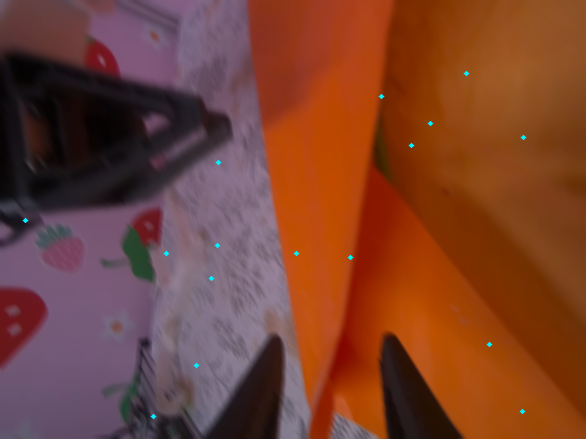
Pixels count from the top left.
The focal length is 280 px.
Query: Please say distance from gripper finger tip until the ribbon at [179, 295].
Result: 43.6 centimetres
